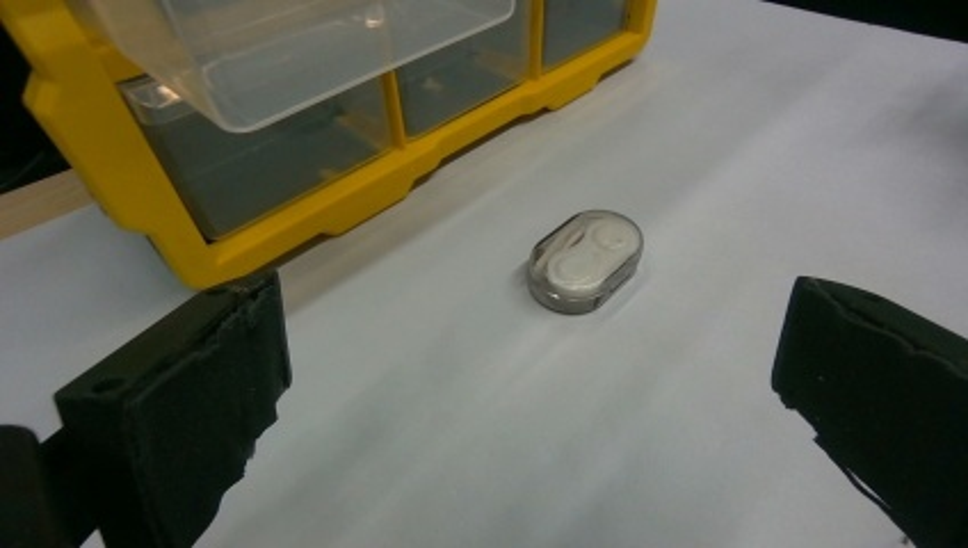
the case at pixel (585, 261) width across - 4.3 centimetres.
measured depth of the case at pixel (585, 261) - 23.6 centimetres.
